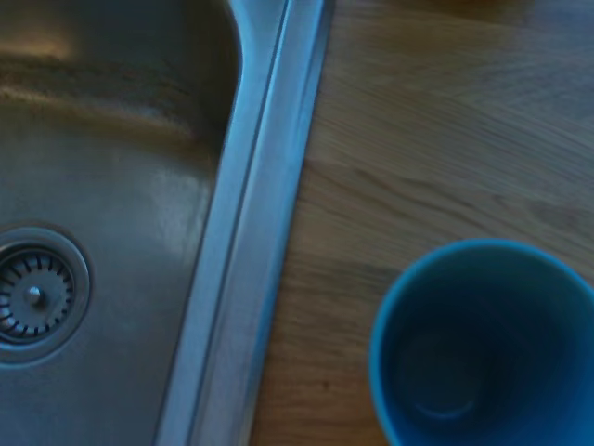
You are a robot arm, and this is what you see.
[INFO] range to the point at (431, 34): 326 mm
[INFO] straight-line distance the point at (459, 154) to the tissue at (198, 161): Tissue not found
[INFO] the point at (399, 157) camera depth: 306 mm
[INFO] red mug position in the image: No red mug visible
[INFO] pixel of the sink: (251, 242)
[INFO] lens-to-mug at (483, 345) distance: 275 mm
